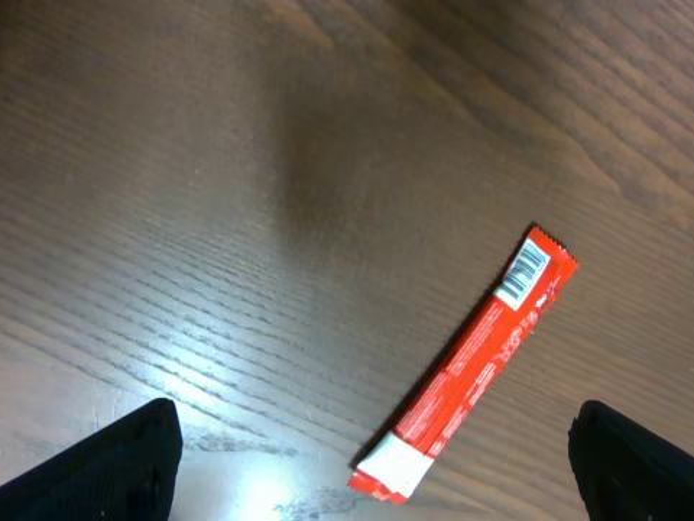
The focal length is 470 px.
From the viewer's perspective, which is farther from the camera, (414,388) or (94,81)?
(414,388)

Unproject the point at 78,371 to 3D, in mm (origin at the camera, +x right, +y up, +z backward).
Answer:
(-122, -50, -219)

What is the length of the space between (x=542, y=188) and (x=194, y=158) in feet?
0.547

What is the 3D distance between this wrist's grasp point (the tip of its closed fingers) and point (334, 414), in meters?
0.145

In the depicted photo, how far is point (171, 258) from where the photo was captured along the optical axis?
21.7cm

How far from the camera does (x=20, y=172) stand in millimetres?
207

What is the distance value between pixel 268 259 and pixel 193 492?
120 mm

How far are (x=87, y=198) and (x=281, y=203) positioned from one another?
84mm

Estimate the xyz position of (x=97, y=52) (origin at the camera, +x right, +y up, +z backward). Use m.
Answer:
(-0.106, 0.088, -0.204)

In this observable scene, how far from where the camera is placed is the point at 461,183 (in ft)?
0.739

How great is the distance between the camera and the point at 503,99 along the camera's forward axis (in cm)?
22.2

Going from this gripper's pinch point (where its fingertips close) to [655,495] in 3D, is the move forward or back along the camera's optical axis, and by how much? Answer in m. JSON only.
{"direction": "back", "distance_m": 0.029}

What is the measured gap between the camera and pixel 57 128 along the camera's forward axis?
206 mm

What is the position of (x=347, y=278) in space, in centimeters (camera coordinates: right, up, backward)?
(0.1, -0.9, -22.6)

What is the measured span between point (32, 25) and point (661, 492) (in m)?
0.258

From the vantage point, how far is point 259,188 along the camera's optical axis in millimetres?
217

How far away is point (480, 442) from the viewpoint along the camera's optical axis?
242mm

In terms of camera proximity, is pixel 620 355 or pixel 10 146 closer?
pixel 10 146

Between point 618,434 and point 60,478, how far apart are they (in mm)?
85

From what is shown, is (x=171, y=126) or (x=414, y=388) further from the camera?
(x=414, y=388)

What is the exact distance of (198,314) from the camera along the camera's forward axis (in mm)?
221

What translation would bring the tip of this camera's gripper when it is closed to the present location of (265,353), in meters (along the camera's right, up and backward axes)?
(-0.043, -0.010, -0.131)

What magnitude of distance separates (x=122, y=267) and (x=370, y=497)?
6.52 inches

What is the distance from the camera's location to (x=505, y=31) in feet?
0.718

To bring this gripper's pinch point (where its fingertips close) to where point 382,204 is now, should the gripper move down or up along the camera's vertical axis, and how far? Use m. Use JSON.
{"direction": "up", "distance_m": 0.060}
